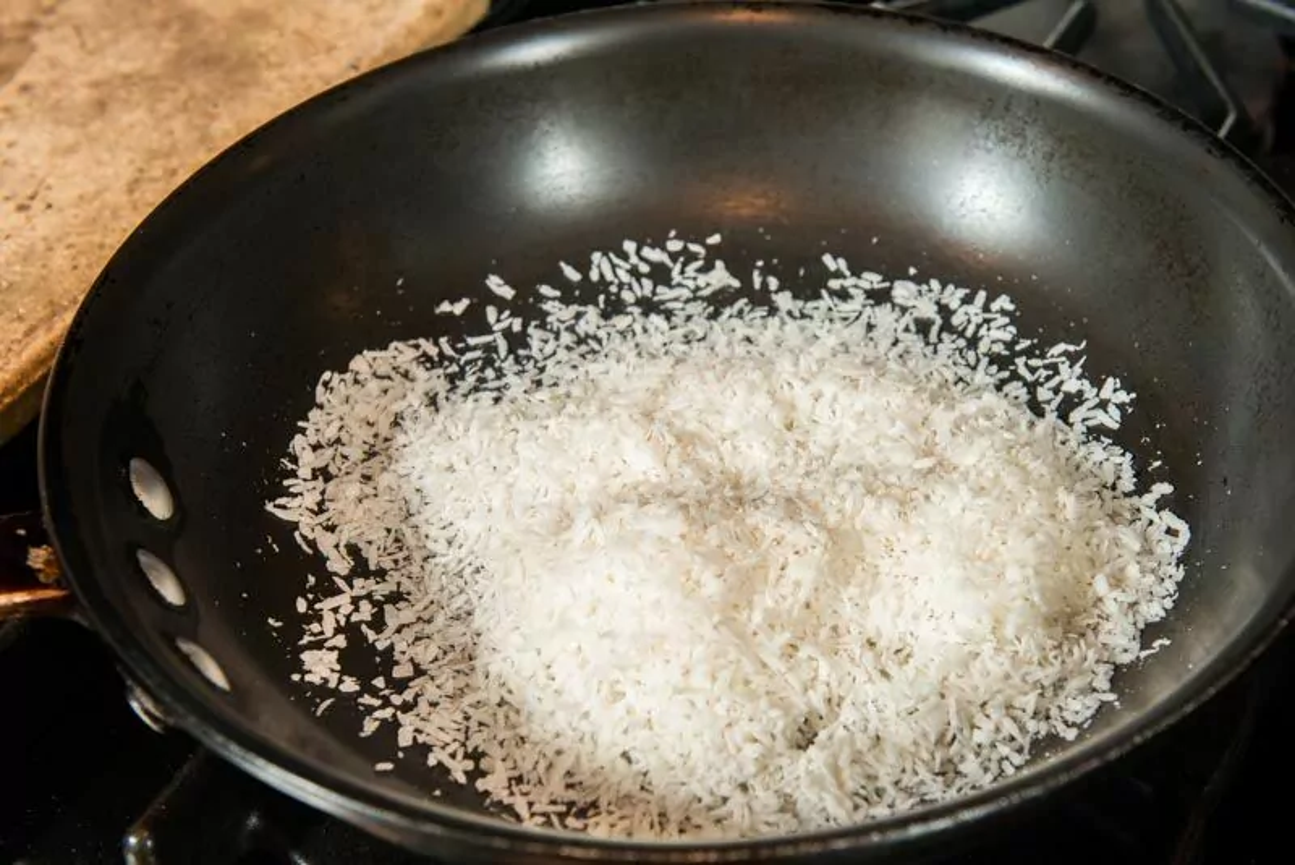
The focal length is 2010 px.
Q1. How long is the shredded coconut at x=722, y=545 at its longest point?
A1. 17.0 centimeters.

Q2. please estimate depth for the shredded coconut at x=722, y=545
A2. 38.2 centimeters.

